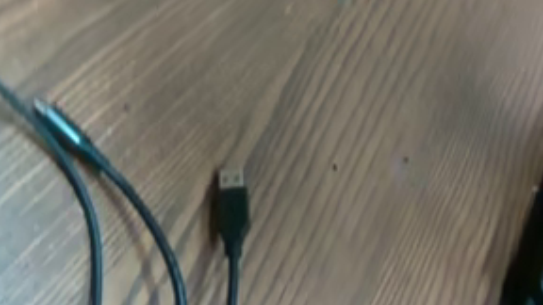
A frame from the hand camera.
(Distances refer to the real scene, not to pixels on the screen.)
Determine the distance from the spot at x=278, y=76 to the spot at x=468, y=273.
17.4 cm.
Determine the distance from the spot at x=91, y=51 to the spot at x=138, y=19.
3.6 cm.
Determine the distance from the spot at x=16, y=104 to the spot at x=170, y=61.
8.9 cm.
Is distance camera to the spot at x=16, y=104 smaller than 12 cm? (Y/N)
N.
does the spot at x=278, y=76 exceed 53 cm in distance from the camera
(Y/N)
N.
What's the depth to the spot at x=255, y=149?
33.5 cm.
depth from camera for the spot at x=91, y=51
29.2 cm.
